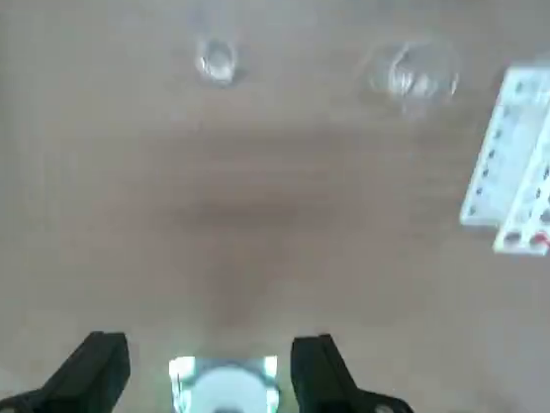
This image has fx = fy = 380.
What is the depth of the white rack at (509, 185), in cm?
49.7
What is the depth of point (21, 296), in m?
0.64
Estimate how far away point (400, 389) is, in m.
0.72
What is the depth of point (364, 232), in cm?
59.4
